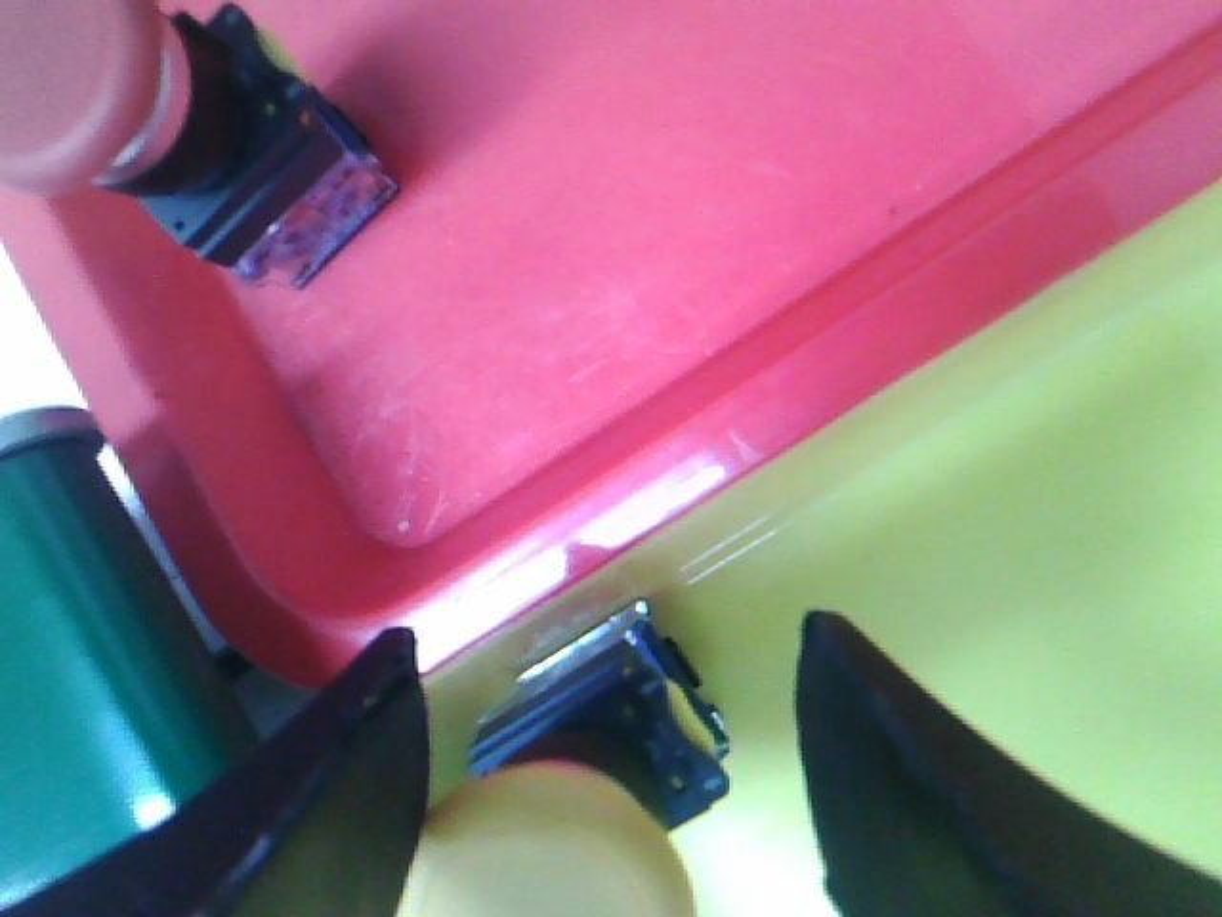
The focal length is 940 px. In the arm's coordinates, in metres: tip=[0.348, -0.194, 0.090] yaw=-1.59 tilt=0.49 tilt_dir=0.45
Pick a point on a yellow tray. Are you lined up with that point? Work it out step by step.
Yellow tray: pixel (993, 497)
Where the gripper would land: (714, 619)
Gap right in the image ≈ 0.054 m
Gap up in the image ≈ 0.023 m
Image right, in the arm's axes = (cos(yaw), sin(yaw)) = (cos(-1.59), sin(-1.59)) = (-0.019, -1.000)
Image up, in the arm's axes = (-sin(yaw), cos(yaw)) = (1.000, -0.019)
Move = gap right * image right + gap up * image up = 0.054 * (-0.019, -1.000) + 0.023 * (1.000, -0.019) = (0.022, -0.054) m
Goal = tip + move = (0.348, -0.194) + (0.022, -0.054) = (0.370, -0.248) m
Length of the move = sqrt(0.022^2 + (-0.054)^2) = 0.058 m
Lined up (within 0.02 m)? 0.058 >= 0.02, so no
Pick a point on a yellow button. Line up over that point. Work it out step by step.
Yellow button: pixel (575, 824)
Where the gripper would land: (714, 619)
Gap right in the image ≈ -0.005 m
Gap up in the image ≈ -0.012 m
Image right, in the arm's axes = (cos(yaw), sin(yaw)) = (cos(-1.59), sin(-1.59)) = (-0.019, -1.000)
Image up, in the arm's axes = (-sin(yaw), cos(yaw)) = (1.000, -0.019)
Move = gap right * image right + gap up * image up = -0.005 * (-0.019, -1.000) + (-0.012) * (1.000, -0.019) = (-0.012, 0.005) m
Goal = tip + move = (0.348, -0.194) + (-0.012, 0.005) = (0.336, -0.189) m
Length of the move = sqrt((-0.012)^2 + 0.005^2) = 0.013 m
Lined up before the move (within 0.02 m)? 0.013 < 0.02, so yes
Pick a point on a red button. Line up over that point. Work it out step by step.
Red button: pixel (182, 115)
Where the gripper would land: (714, 619)
Gap right in the image ≈ -0.068 m
Gap up in the image ≈ 0.084 m
Image right, in the arm's axes = (cos(yaw), sin(yaw)) = (cos(-1.59), sin(-1.59)) = (-0.019, -1.000)
Image up, in the arm's axes = (-sin(yaw), cos(yaw)) = (1.000, -0.019)
Move = gap right * image right + gap up * image up = -0.068 * (-0.019, -1.000) + 0.084 * (1.000, -0.019) = (0.085, 0.066) m
Goal = tip + move = (0.348, -0.194) + (0.085, 0.066) = (0.433, -0.128) m
Length of the move = sqrt(0.085^2 + 0.066^2) = 0.108 m
Lined up before the move (within 0.02 m)? 0.108 >= 0.02, so no
